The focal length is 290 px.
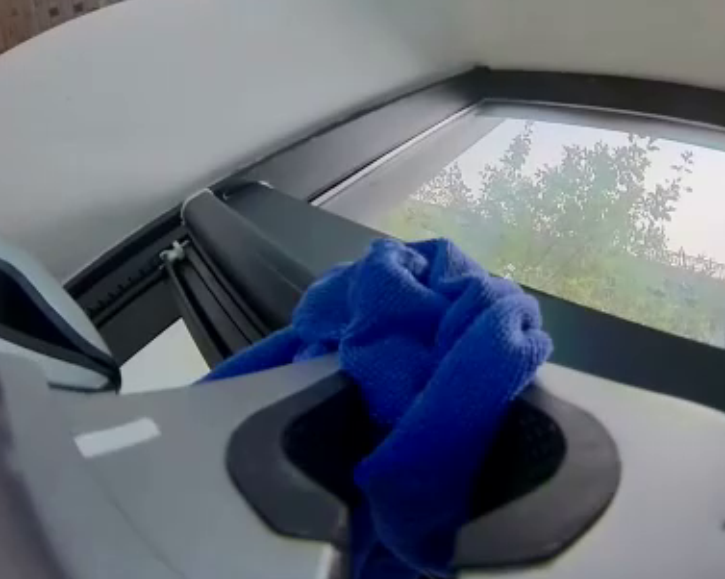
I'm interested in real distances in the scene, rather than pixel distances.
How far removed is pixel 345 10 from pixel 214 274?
498 millimetres

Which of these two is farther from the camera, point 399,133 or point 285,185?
point 399,133

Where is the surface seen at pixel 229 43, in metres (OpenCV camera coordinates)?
(-0.211, -0.327, 0.315)

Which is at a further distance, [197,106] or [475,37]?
[475,37]

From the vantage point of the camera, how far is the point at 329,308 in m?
0.113

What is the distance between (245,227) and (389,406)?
217mm

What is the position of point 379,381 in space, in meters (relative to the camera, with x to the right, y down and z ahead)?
(0.005, 0.028, 0.090)

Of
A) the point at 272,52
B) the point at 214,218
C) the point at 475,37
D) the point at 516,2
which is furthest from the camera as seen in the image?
the point at 475,37

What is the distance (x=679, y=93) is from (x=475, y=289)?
861 mm

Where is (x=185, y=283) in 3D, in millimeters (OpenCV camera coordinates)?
(-179, 1, 290)

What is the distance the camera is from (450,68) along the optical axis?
0.614 m

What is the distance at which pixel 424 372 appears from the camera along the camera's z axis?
0.089m

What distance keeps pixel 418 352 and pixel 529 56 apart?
0.917 meters

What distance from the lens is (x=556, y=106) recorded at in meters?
0.562

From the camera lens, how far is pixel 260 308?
0.208 meters

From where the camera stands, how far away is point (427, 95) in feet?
1.833

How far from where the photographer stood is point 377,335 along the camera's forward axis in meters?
0.095

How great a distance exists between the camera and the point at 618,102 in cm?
44.4

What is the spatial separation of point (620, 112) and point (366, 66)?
0.649 m

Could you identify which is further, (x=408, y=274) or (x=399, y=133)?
(x=399, y=133)

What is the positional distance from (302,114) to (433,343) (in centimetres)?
48.5

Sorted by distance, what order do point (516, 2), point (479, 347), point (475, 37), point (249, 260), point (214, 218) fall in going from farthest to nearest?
point (475, 37), point (516, 2), point (214, 218), point (249, 260), point (479, 347)

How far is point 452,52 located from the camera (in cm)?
59.2
